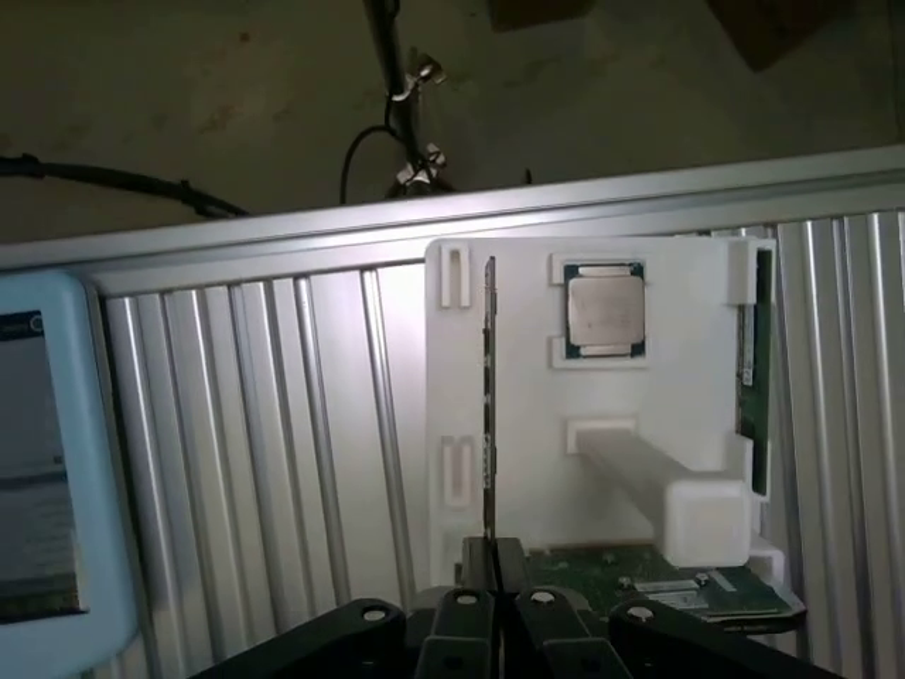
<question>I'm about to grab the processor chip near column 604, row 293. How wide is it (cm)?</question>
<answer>Around 4.3 cm, I'd say.</answer>
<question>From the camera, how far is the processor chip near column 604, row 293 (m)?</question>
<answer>The depth is 0.307 m.</answer>
